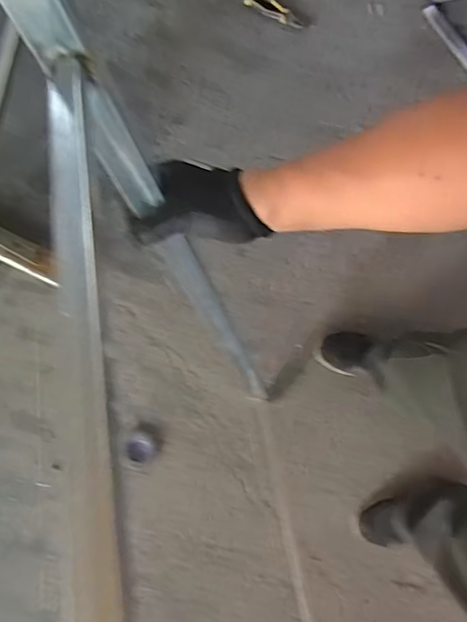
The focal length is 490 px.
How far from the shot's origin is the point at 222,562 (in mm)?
1222

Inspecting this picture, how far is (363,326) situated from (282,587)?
0.679 metres

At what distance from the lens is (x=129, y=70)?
1365 millimetres

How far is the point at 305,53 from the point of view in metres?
1.347

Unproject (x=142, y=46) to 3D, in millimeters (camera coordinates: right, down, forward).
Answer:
(-260, -761, 1362)

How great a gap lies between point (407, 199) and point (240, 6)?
1.287 metres

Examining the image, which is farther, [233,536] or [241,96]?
[241,96]

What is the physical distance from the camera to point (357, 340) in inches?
48.63

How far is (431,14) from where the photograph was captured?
136.4 cm

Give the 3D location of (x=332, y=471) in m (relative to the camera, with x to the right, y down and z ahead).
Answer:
(0.254, 0.410, 1.263)

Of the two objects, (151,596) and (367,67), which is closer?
(151,596)

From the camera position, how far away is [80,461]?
0.678 feet

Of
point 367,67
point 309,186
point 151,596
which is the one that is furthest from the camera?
point 367,67

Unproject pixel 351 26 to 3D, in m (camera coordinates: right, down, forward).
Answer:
(0.332, -0.803, 1.320)

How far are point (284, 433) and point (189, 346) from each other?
335 millimetres

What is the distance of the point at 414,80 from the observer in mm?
1346

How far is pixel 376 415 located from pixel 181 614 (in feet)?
2.198

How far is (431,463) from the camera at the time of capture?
1234 mm

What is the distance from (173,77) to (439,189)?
1.206 meters

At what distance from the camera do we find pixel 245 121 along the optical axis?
135.2 cm

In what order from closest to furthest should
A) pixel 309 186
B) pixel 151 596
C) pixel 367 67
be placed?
pixel 309 186, pixel 151 596, pixel 367 67

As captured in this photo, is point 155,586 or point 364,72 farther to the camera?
point 364,72

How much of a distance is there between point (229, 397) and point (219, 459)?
157mm
